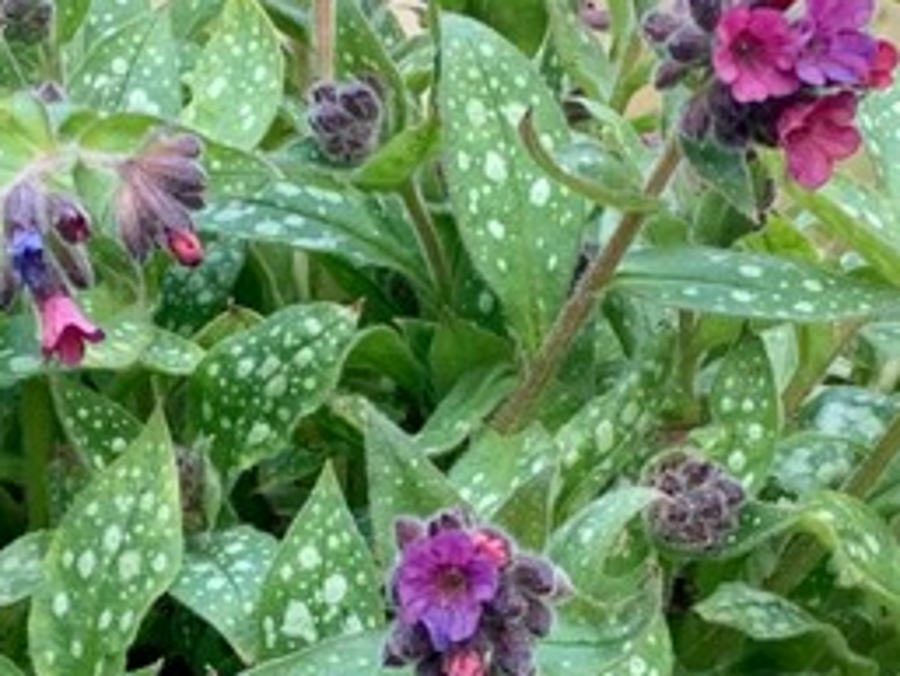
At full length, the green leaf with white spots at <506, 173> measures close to 7.3 centimeters.
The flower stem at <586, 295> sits 89.3 centimeters from the camera.
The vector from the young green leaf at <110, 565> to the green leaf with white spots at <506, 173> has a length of 12.8 centimeters.
